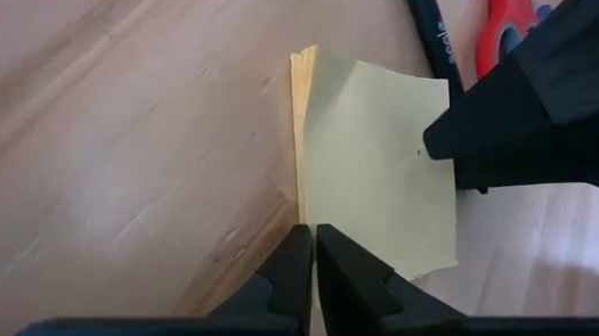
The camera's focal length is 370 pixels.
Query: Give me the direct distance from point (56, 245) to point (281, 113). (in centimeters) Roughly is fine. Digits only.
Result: 7
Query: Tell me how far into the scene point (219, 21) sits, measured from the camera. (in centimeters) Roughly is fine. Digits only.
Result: 10
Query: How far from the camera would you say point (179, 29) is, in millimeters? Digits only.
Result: 93
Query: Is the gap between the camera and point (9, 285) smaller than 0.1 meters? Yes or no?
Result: yes
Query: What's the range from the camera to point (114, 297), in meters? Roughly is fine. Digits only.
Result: 0.08
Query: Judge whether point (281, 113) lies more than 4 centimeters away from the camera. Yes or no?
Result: yes
